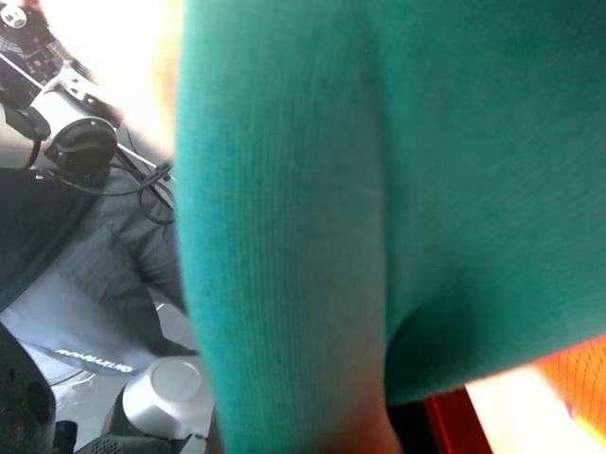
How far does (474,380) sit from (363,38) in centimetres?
6.1

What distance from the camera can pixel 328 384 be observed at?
0.180 ft

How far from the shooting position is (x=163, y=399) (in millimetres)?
369

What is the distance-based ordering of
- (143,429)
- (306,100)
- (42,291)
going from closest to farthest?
(306,100)
(143,429)
(42,291)

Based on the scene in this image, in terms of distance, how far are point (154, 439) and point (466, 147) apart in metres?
0.399

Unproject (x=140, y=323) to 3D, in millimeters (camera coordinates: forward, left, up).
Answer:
(745, 316, -195)

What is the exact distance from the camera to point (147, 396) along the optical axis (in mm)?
366

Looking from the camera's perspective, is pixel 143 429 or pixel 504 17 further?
pixel 143 429

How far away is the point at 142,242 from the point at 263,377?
0.735m

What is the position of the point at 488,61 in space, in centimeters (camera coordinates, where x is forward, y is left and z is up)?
(5.2, -2.7, 2.3)

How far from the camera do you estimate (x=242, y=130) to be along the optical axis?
50 mm

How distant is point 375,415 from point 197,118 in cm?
5.4

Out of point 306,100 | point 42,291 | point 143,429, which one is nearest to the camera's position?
point 306,100

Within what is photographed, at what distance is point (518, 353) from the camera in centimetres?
6.5

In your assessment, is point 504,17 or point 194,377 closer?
point 504,17

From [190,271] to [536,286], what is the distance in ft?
0.179

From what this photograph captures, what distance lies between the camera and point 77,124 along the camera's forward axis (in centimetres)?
32.6

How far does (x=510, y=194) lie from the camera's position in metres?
0.057

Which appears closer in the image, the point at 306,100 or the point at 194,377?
the point at 306,100

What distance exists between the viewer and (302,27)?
48 mm

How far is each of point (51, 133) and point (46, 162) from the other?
3.0cm

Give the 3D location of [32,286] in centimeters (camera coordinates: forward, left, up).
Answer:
(61.0, 43.8, -9.8)

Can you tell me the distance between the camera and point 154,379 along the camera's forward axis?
1.233ft
